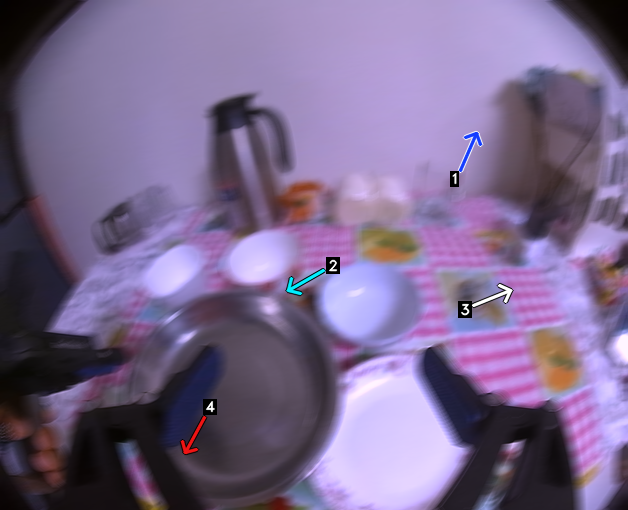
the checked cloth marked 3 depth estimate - 30 cm
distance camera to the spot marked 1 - 44 cm
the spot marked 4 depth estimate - 16 cm
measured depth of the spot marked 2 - 31 cm
